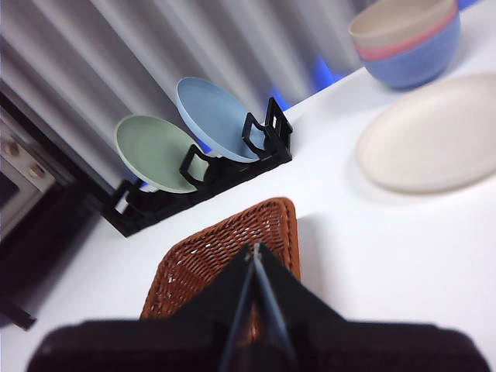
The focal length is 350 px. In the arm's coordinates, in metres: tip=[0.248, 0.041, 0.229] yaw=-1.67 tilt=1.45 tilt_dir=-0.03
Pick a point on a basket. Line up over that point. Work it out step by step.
Basket: at (191, 263)
Where the gripper would land: below the image
Error right in the image: about -0.171 m
Error up in the image: about 0.239 m
Image right, in the arm's axes = (cos(yaw), sin(yaw)) = (cos(-1.67), sin(-1.67)) = (-0.099, -0.995)
Image up, in the arm's axes = (-sin(yaw), cos(yaw)) = (0.995, -0.099)
Move = error right * image right + error up * image up = -0.171 * (-0.099, -0.995) + 0.239 * (0.995, -0.099) = (0.255, 0.146) m
Target = tip + move = (0.248, 0.041) + (0.255, 0.146) = (0.503, 0.187) m
Length of the move = sqrt(0.255^2 + 0.146^2) = 0.294 m
Lined up to begin with (within 0.02 m)? 0.294 >= 0.02, so no
